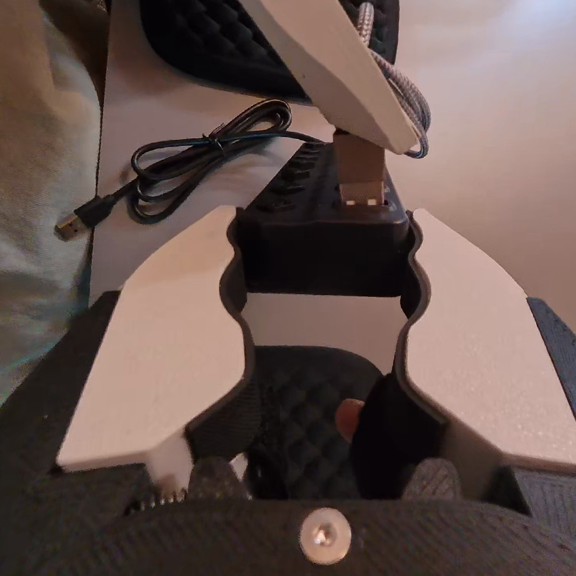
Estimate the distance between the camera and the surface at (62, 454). 6.8 cm.
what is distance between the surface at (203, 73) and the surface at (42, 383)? 27.0 cm.
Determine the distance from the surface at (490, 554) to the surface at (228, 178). 28.0 cm.
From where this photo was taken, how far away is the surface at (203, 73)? 29.1 cm.
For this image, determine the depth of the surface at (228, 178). 30.1 cm.
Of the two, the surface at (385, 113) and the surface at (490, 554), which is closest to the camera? The surface at (490, 554).
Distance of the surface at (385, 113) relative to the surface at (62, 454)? 9.1 cm.
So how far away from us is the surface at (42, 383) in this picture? 7.8 cm.
